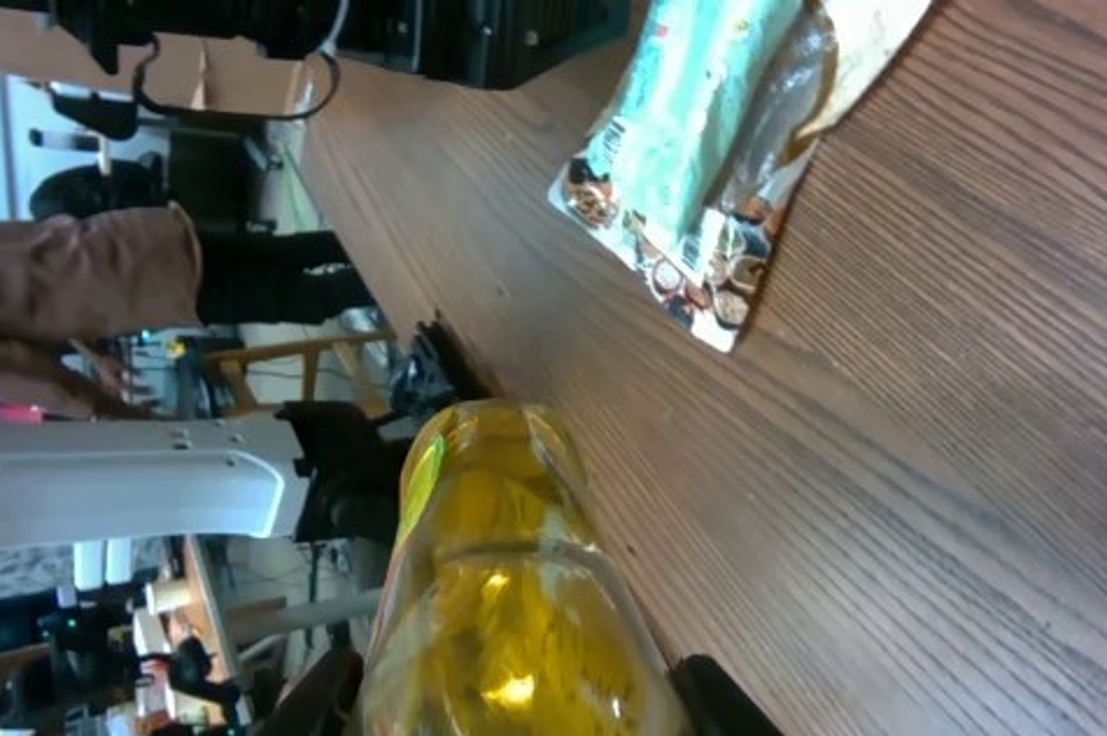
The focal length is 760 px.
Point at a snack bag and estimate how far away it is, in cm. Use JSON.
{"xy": [751, 71], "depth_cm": 30.7}
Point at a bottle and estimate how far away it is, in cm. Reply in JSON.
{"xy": [518, 732], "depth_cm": 7.5}
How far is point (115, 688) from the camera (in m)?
1.163
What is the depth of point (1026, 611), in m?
0.279
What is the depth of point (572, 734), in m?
0.075
